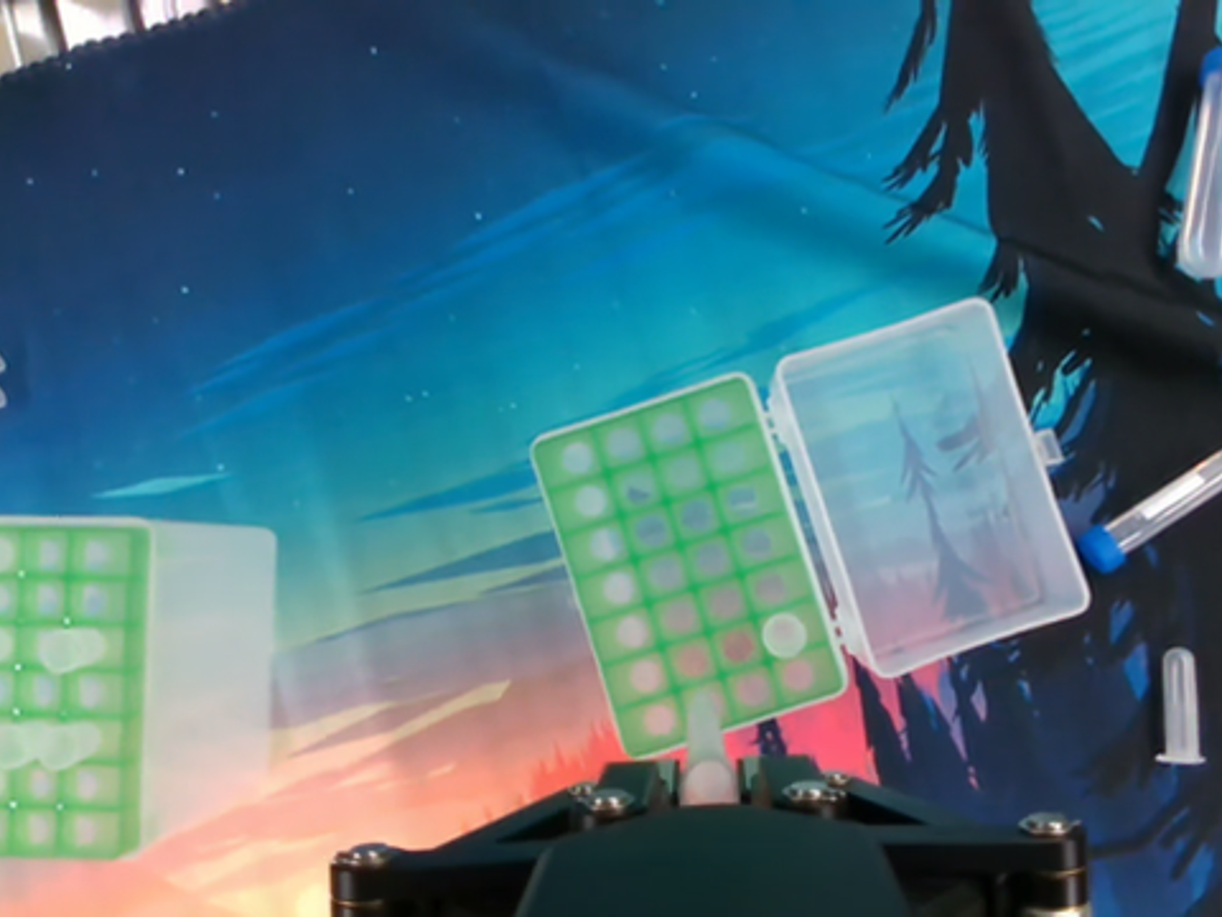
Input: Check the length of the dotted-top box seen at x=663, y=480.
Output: ~121 mm
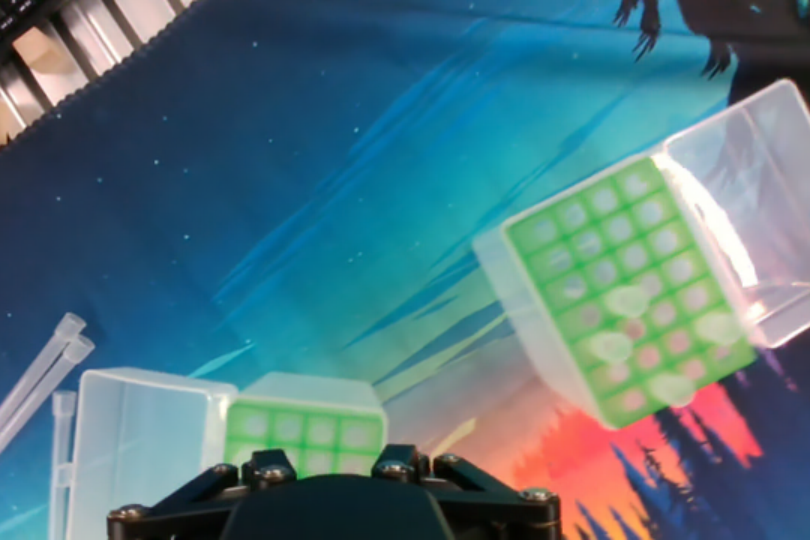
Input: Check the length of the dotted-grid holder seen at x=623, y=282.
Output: ~122 mm
